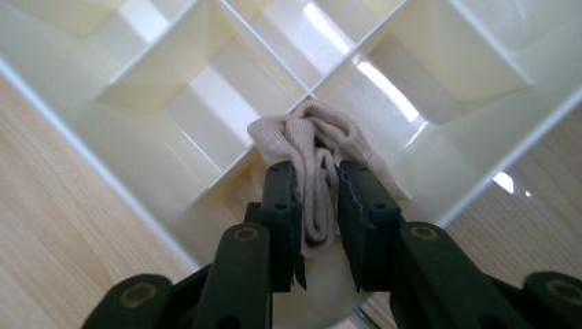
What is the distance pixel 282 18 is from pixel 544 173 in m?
0.167

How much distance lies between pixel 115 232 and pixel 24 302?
0.069 meters

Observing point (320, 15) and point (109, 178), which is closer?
point (109, 178)

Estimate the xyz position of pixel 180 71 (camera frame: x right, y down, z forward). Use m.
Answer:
(-0.055, -0.047, 0.148)

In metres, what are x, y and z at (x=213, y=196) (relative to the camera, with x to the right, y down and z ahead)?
(-0.035, 0.015, 0.138)

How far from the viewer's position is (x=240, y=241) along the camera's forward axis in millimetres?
66

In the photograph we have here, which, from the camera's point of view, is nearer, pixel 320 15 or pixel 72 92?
pixel 72 92

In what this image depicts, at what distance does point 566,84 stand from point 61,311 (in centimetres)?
26.0

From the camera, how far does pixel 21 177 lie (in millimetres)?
171

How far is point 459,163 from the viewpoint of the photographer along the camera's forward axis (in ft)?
0.361

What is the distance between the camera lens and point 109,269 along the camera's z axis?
0.171m

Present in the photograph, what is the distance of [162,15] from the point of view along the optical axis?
16.4 centimetres

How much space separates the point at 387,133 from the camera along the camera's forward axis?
0.533 feet

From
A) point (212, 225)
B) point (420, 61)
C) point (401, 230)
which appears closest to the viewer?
point (401, 230)

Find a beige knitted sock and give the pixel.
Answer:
[315, 140]

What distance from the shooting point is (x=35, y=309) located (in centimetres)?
17.3

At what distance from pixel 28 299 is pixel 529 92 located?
10.69 inches

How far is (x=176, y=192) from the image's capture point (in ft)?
0.379
